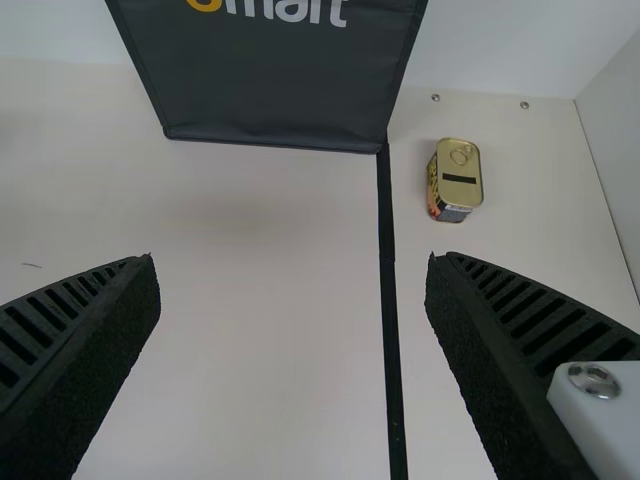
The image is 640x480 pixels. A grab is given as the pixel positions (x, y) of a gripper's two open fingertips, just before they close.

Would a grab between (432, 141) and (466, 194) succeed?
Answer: No

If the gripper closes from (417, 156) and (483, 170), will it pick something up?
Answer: Yes

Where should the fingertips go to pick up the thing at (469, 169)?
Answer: [[418, 199], [482, 210]]

